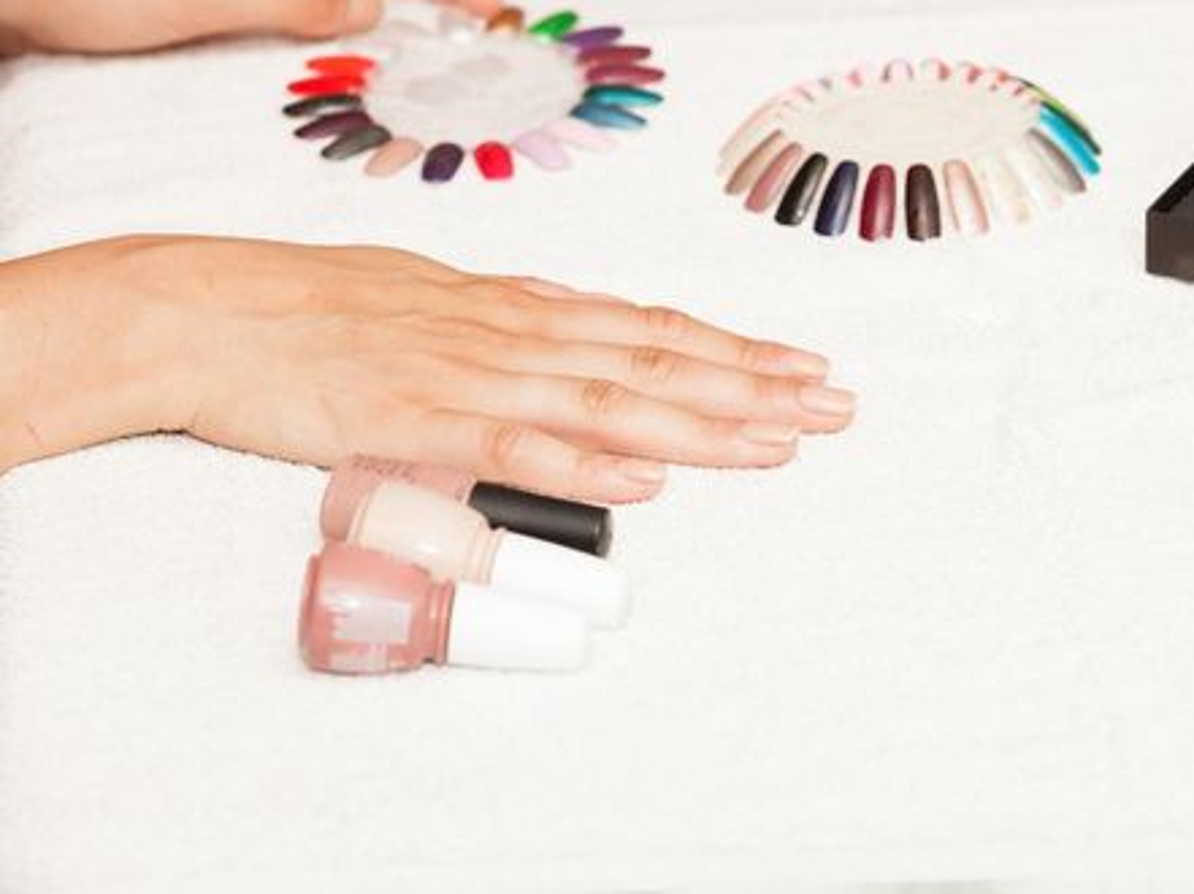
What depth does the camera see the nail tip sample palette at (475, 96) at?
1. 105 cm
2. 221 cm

1

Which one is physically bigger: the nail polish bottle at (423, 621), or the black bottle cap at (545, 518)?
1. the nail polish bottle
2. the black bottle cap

1

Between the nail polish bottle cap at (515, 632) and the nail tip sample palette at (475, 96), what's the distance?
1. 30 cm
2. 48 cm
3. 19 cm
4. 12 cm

1

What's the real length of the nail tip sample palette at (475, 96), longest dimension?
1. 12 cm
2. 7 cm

1

